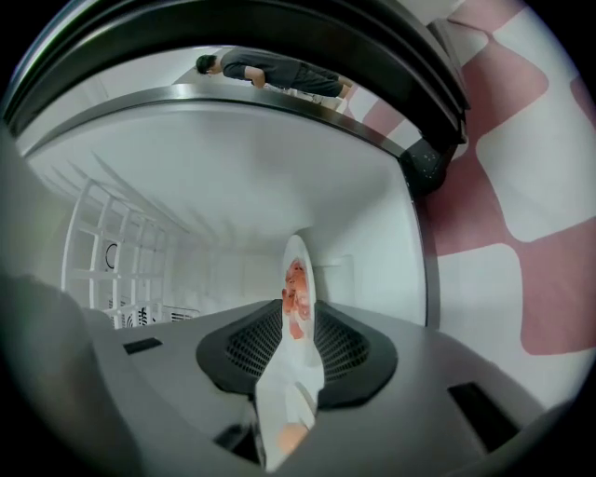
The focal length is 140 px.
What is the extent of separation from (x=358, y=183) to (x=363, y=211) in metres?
0.020

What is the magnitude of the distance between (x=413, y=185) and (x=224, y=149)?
11.2 centimetres

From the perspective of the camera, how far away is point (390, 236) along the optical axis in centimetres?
7.2

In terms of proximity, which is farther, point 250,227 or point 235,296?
point 235,296

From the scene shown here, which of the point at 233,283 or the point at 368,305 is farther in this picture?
the point at 233,283

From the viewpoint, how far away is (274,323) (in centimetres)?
9.5

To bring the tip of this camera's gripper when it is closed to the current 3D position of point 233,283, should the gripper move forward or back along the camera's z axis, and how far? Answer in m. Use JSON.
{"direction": "forward", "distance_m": 0.107}

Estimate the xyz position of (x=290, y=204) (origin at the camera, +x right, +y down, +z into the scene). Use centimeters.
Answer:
(-0.6, -2.5, 11.0)

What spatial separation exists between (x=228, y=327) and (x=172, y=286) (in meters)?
0.212

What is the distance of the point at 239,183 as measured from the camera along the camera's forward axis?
3.29 inches

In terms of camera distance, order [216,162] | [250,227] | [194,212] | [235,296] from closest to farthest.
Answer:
[216,162], [194,212], [250,227], [235,296]

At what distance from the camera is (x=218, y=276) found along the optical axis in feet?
0.688

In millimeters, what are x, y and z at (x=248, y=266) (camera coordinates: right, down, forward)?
(-83, 53, 228)

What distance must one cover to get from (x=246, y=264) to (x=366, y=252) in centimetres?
19.6

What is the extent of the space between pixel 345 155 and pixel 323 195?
35 mm

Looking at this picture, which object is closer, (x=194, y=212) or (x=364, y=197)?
(x=364, y=197)

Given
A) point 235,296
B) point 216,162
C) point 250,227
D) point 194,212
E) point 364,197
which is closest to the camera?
point 216,162

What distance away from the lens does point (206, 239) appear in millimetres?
194

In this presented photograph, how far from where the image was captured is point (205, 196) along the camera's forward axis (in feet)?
0.304

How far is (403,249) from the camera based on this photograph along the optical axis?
64mm

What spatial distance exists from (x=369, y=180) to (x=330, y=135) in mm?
37

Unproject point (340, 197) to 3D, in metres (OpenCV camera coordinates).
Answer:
(0.030, -0.027, 0.096)

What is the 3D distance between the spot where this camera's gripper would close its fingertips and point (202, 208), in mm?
108

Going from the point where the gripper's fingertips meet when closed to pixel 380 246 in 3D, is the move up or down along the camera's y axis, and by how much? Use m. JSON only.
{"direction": "up", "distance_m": 0.046}

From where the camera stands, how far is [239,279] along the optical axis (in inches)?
8.60

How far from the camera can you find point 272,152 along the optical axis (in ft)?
0.204

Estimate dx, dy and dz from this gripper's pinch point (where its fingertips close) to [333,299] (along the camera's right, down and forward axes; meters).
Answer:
(0.038, 0.001, 0.005)
